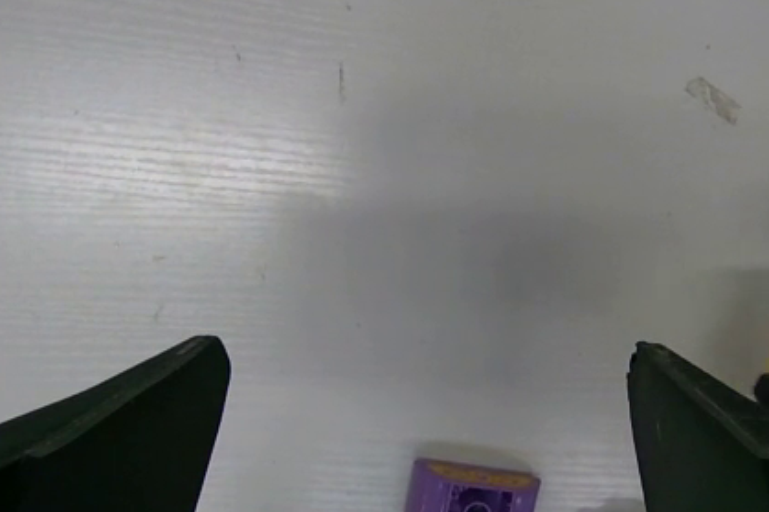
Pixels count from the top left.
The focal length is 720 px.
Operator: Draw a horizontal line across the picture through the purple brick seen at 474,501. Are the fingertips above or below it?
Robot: above
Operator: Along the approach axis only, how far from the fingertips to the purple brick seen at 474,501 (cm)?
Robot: about 5.0 cm
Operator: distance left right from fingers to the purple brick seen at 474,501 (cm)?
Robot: right 1.9 cm
